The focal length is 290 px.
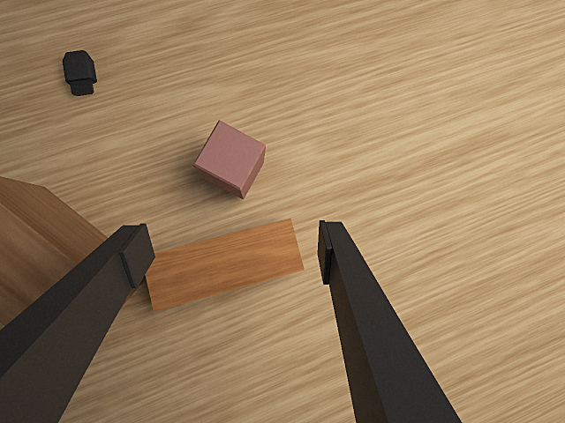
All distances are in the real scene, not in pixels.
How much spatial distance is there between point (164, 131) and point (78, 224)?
86 mm

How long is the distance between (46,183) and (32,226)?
8.0 cm

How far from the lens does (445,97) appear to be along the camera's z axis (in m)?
0.24

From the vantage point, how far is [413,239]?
0.23m

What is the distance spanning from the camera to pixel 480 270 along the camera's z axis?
233mm

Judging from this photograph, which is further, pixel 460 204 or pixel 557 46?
pixel 557 46

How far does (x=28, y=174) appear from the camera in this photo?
208 mm

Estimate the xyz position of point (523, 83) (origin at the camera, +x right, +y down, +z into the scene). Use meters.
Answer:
(0.207, -0.110, 0.251)

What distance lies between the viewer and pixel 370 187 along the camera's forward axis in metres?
0.23

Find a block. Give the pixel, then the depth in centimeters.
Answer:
[230,159], 17.5 centimeters

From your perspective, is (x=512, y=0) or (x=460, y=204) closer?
(x=460, y=204)

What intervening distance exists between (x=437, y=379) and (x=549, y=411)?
9.5 centimetres

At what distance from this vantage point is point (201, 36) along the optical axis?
0.23m

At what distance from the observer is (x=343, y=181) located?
229 mm

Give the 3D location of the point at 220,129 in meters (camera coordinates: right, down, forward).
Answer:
(-0.037, -0.049, 0.176)

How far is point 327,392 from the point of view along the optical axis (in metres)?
0.21

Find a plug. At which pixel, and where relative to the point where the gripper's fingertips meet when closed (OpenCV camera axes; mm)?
(79, 72), offset (-124, -110, 85)

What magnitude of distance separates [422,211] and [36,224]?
25.2 cm

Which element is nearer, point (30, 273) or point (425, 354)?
point (30, 273)
